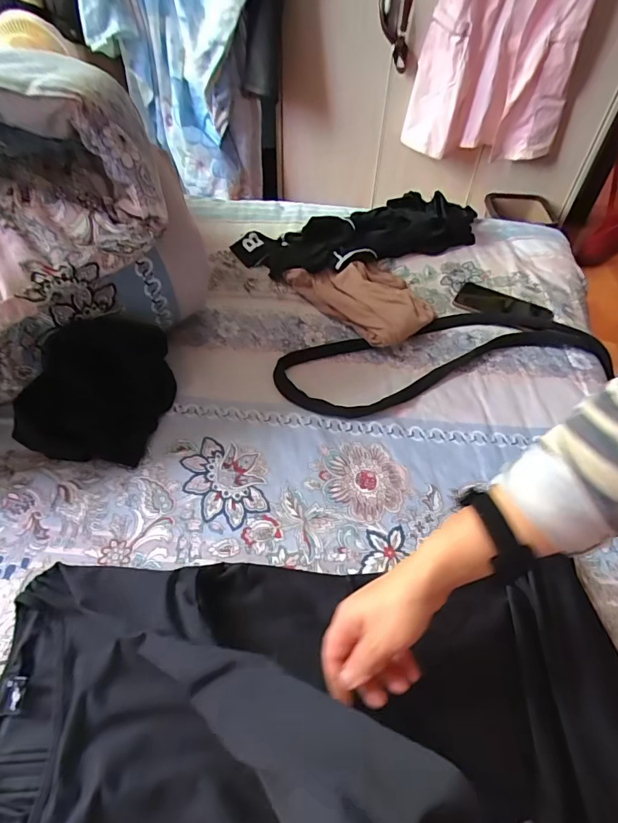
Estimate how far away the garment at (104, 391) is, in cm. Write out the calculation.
Opposite edges: (14, 400), (175, 399)
Actual size ≈ 21.8 cm
Size in pixels = sqrt((175 - 14)^2 + (400 - 399)^2) = 161 px
Focal length ≈ 450 px
Distance from the camera = focal length * actual size / size in pixels = 450 * 21.8 / 161 = 60.9 cm
